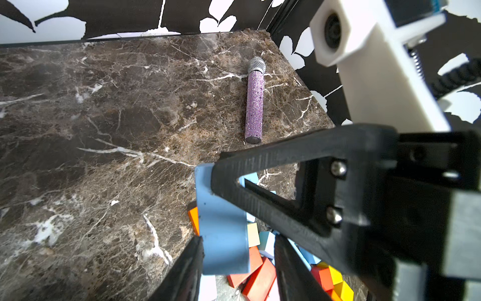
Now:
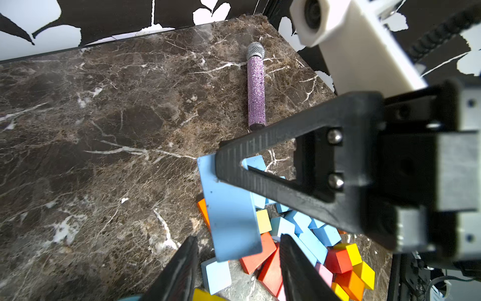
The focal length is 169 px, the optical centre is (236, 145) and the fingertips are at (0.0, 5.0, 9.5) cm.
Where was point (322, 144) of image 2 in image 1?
[325, 172]
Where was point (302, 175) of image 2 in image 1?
[301, 199]
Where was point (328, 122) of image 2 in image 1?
[333, 152]
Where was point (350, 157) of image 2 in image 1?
[352, 193]
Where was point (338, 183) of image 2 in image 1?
[336, 218]
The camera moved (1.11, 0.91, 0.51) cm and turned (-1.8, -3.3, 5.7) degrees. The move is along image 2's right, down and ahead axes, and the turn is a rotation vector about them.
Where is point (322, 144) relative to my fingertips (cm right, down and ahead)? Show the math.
Same point in image 1: (325, 172)
Lens distortion: small, but non-square pixels can throw off triangulation
Depth by eye ≈ 9.1 cm
Right of the camera = (x - centre x) × depth / focal length = (322 - 236) × 9.1 / 169 = 4.6 cm
Down from the camera = (y - centre y) × depth / focal length = (144 - 145) × 9.1 / 169 = -0.1 cm
From the fingertips = (right, down, depth) - fingertips = (4.6, -0.1, 9.1) - (0.0, 5.0, 9.5) = (4.6, -5.1, -0.4) cm
Is that point where the fingertips would close? no
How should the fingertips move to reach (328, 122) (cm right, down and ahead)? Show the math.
Same point in image 1: (333, 152)
Lens distortion: small, but non-square pixels can throw off triangulation
Depth by eye ≈ 8.3 cm
Right of the camera = (x - centre x) × depth / focal length = (328 - 236) × 8.3 / 169 = 4.5 cm
Down from the camera = (y - centre y) × depth / focal length = (122 - 145) × 8.3 / 169 = -1.1 cm
From the fingertips = (right, down, depth) - fingertips = (4.5, -1.1, 8.3) - (0.0, 5.0, 9.5) = (4.5, -6.1, -1.2) cm
Is that point where the fingertips would close? no
